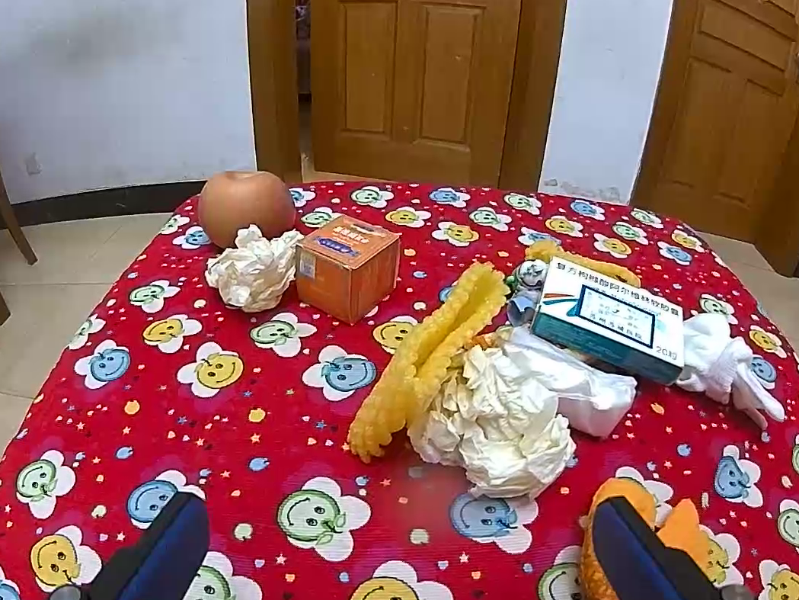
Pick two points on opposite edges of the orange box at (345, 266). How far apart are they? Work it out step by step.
True span ≈ 6.1 cm
Endpoints: (330, 314), (360, 221)
Span in the image = √((360 − 330)² + (314 − 221)²) = 98 px
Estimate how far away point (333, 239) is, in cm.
26.6
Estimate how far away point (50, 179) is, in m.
1.46
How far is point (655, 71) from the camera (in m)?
1.13
